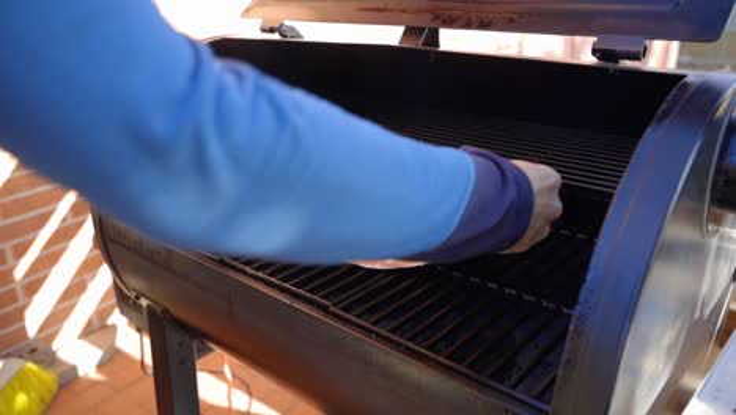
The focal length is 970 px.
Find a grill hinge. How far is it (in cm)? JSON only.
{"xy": [620, 49], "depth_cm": 107.3}
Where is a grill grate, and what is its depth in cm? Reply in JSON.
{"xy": [491, 288], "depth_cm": 110.6}
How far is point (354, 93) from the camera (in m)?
1.463
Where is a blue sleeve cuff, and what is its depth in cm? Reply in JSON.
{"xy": [488, 211], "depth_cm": 91.1}
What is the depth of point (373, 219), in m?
0.824
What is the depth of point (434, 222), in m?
0.869
